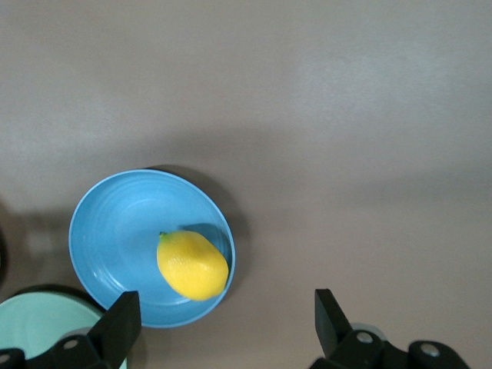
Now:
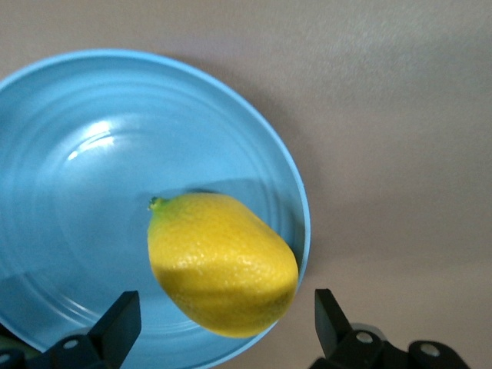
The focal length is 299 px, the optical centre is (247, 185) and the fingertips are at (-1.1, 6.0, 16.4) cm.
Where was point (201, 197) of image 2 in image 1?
[180, 233]
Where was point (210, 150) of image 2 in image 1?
[189, 209]
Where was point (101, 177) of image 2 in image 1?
[138, 220]
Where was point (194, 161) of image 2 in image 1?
[182, 214]
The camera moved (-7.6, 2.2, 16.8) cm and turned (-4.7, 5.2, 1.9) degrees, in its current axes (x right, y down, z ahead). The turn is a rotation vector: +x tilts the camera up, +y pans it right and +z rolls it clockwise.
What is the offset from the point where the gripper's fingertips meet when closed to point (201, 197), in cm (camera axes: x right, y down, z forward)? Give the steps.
In image 1: (180, 233)
Lens distortion: small
Without the rotation = (180, 233) rotated by (4.7, -5.2, -1.9) degrees = (153, 212)
Parallax in x = 153 - 201 = -48 px
Pixels from centre = 153 - 247 = -94 px
Depth = (focal length · move right - pixels from centre · move ahead) / parallax = (299 · (-7.6) - (-94) · 16.8) / (-48) = (-2272.4 - (-1579.2)) / (-48) = -693.2 / (-48) = 14.4 cm
Right of the camera = (x - centre x) · depth / focal length = (201 - 247) · 14.4 / 299 = -2.2 cm
Down from the camera = (y - centre y) · depth / focal length = (197 - 185) · 14.4 / 299 = 0.6 cm
From the fingertips = (right, down, depth) - fingertips = (-2.2, 0.6, 14.4) - (-1.1, 6.0, 16.4) = (-1.1, -5.4, -2.0) cm
Would closing now pinch that exact spot? no
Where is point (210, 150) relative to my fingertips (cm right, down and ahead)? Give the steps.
In image 1: (189, 209)
Lens distortion: small
Without the rotation = (189, 209) rotated by (4.7, -5.2, -1.9) degrees = (161, 187)
Parallax in x = 161 - 210 = -49 px
Pixels from centre = 161 - 247 = -86 px
Depth = (focal length · move right - pixels from centre · move ahead) / parallax = (299 · (-7.6) - (-86) · 16.8) / (-49) = (-2272.4 - (-1444.8)) / (-49) = -827.6 / (-49) = 16.9 cm
Right of the camera = (x - centre x) · depth / focal length = (210 - 247) · 16.9 / 299 = -2.1 cm
Down from the camera = (y - centre y) · depth / focal length = (150 - 185) · 16.9 / 299 = -2.0 cm
From the fingertips = (right, down, depth) - fingertips = (-2.1, -2.0, 16.9) - (-1.1, 6.0, 16.4) = (-1.0, -8.0, 0.5) cm
Would closing now pinch that exact spot? no
